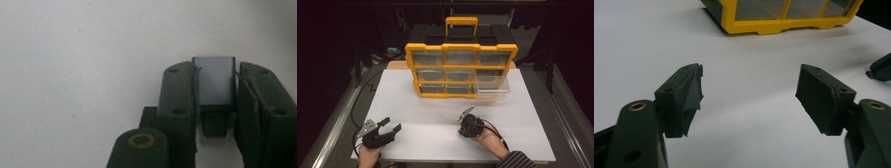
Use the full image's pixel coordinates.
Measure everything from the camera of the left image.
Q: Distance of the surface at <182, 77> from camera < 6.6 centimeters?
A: nope
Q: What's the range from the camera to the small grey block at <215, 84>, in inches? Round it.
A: Depth: 4 inches.
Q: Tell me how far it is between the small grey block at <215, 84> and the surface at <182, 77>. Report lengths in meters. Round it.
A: Straight line: 0.01 meters.
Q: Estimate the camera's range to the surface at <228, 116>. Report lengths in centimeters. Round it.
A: I'd say 9 centimeters.
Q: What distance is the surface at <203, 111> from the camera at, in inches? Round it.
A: It's about 4 inches away.
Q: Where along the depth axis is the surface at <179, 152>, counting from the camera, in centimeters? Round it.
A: Maybe 8 centimeters.
